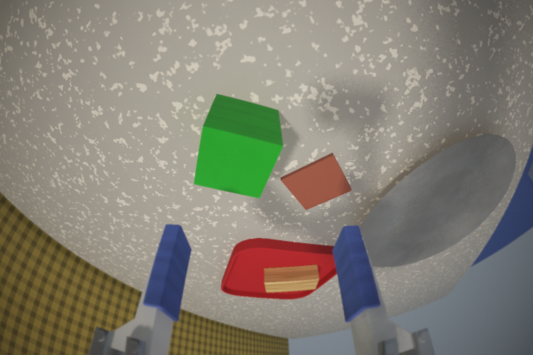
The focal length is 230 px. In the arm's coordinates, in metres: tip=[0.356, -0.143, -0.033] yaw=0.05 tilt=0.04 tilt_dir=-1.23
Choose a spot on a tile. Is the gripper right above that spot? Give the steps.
Tile: pixel (317, 181)
Going straight down, the gripper lands at: (261, 172)
Gap right in the image ≈ 0.051 m
Gap up in the image ≈ -0.049 m
Image right, in the arm's axes = (cos(yaw), sin(yaw)) = (cos(0.05), sin(0.05)) = (0.999, 0.050)
Image up, in the arm's axes = (-sin(yaw), cos(yaw)) = (-0.050, 0.999)
Move = gap right × image right + gap up × image up = 0.051 × (0.999, 0.050) + (-0.049) × (-0.050, 0.999) = (0.053, -0.046) m
Target = tip + move = (0.356, -0.143) + (0.053, -0.046) = (0.409, -0.189) m
Distance to move = √(0.053² + (-0.046)²) = 0.070 m
Lined up (within 0.02 m)? 0.070 ≥ 0.02, so no
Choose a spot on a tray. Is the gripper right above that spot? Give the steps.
Tray: pixel (258, 260)
Going straight down, the gripper lands at: (261, 172)
Gap right in the image ≈ -0.004 m
Gap up in the image ≈ -0.200 m
Image right, in the arm's axes = (cos(yaw), sin(yaw)) = (cos(0.05), sin(0.05)) = (0.999, 0.050)
Image up, in the arm's axes = (-sin(yaw), cos(yaw)) = (-0.050, 0.999)
Move = gap right × image right + gap up × image up = -0.004 × (0.999, 0.050) + (-0.200) × (-0.050, 0.999) = (0.006, -0.200) m
Target = tip + move = (0.356, -0.143) + (0.006, -0.200) = (0.362, -0.343) m
Distance to move = √(0.006² + (-0.200)²) = 0.200 m
Lined up (within 0.02 m)? 0.200 ≥ 0.02, so no
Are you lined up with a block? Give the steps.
Block: pixel (290, 278)
Going straight down, the gripper lands at: (261, 172)
Gap right in the image ≈ 0.042 m
Gap up in the image ≈ -0.222 m
Image right, in the arm's axes = (cos(yaw), sin(yaw)) = (cos(0.05), sin(0.05)) = (0.999, 0.050)
Image up, in the arm's axes = (-sin(yaw), cos(yaw)) = (-0.050, 0.999)
Move = gap right × image right + gap up × image up = 0.042 × (0.999, 0.050) + (-0.222) × (-0.050, 0.999) = (0.053, -0.220) m
Target = tip + move = (0.356, -0.143) + (0.053, -0.220) = (0.409, -0.363) m
Distance to move = √(0.053² + (-0.220)²) = 0.226 m
Lined up (within 0.02 m)? 0.226 ≥ 0.02, so no
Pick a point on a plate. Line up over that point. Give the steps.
Plate: pixel (439, 201)
Going straight down, the gripper lands at: (261, 172)
Gap right in the image ≈ 0.222 m
Gap up in the image ≈ -0.085 m
Image right, in the arm's axes = (cos(yaw), sin(yaw)) = (cos(0.05), sin(0.05)) = (0.999, 0.050)
Image up, in the arm's axes = (-sin(yaw), cos(yaw)) = (-0.050, 0.999)
Move = gap right × image right + gap up × image up = 0.222 × (0.999, 0.050) + (-0.085) × (-0.050, 0.999) = (0.226, -0.074) m
Target = tip + move = (0.356, -0.143) + (0.226, -0.074) = (0.582, -0.217) m
Distance to move = √(0.226² + (-0.074)²) = 0.238 m
Already lined up (within 0.02 m)? 0.238 ≥ 0.02, so no
